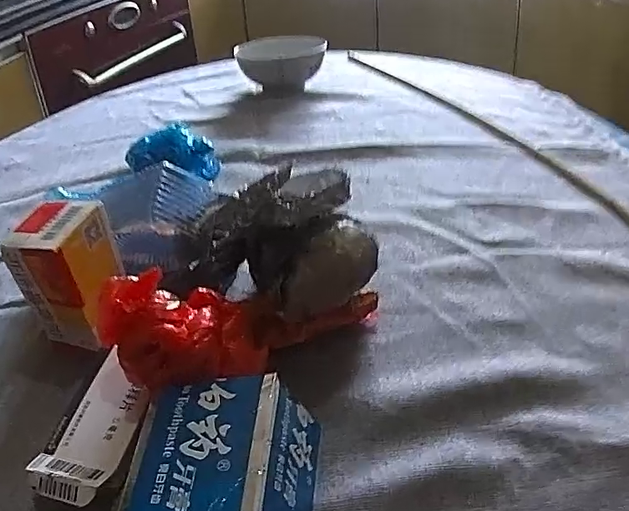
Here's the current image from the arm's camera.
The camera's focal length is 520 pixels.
Tell me if pixel x=355, y=69 is beyond 15 inches from the camera. True or false?
Answer: True
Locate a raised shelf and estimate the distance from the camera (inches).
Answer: I can't find the raised shelf in this picture.
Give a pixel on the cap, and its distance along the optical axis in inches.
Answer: I don't see the cap anywhere in the frame.
Which is the more faraway one, pixel x=617, y=462 or the white ceramic bowl?
Answer: The white ceramic bowl
What's the camera's distance to the crumpled red plastic bag near x=186, y=325? Give it in inches.
Answer: 8.6 inches
Locate a long white barcoded box with one point.
Answer: x=90, y=437
At which pixel can you see the blue toothpaste carton, and how far away, in inches?
Answer: x=224, y=479, 6.7 inches
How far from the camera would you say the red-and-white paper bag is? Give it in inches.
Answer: There isn't a red-and-white paper bag in this view.
Is pixel x=401, y=303 more in the foreground than pixel x=600, y=114? True or false?
Answer: True
